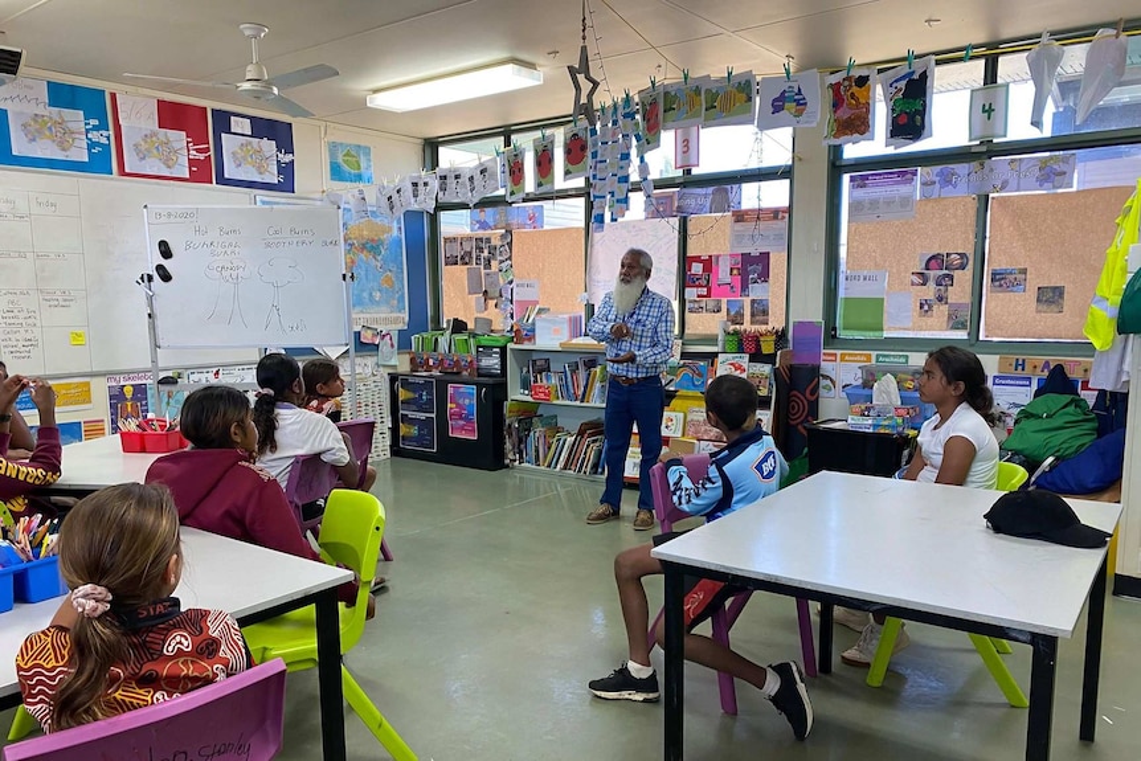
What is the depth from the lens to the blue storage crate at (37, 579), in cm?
164.3
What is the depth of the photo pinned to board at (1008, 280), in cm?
459.4
